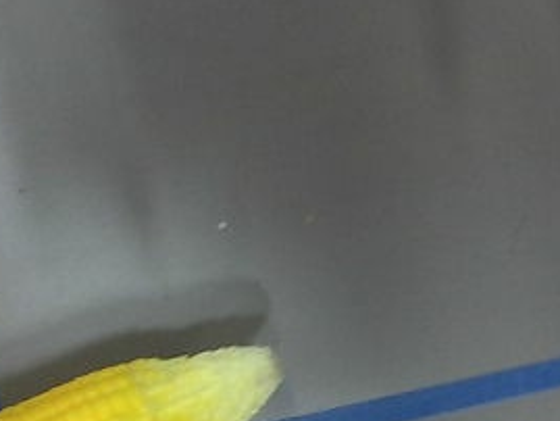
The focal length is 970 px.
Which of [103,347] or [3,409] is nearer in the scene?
[3,409]

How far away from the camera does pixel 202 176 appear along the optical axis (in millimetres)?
289

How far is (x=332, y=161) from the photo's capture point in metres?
0.29

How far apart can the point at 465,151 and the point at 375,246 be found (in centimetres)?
4.0

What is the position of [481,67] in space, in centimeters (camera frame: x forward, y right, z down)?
(29.2, 6.1, -4.3)

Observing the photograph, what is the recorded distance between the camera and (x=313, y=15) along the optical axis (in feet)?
0.93

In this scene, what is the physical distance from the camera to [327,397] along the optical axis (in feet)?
1.00

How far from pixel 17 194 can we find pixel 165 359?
0.218 feet

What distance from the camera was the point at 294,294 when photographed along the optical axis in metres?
0.30

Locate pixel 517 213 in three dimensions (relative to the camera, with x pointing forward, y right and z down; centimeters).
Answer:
(30.0, 7.4, 0.1)

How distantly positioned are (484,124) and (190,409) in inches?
4.83

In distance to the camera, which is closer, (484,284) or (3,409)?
(3,409)

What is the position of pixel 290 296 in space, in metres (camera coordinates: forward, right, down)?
(0.298, 0.003, 0.027)

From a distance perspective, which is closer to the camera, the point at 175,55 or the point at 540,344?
the point at 175,55

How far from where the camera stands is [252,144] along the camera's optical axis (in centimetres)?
28.9

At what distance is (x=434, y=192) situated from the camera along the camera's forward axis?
0.30 m

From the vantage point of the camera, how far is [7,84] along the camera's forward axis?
0.28 m

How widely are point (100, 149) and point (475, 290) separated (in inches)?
4.86

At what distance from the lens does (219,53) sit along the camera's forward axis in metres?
0.28

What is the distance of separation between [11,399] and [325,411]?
0.318 feet

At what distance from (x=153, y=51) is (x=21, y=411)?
4.27 inches
